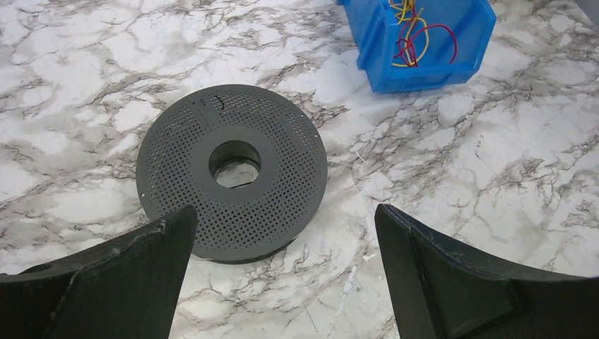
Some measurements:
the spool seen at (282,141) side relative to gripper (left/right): left
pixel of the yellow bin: no yellow bin in this image
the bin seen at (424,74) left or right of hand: right
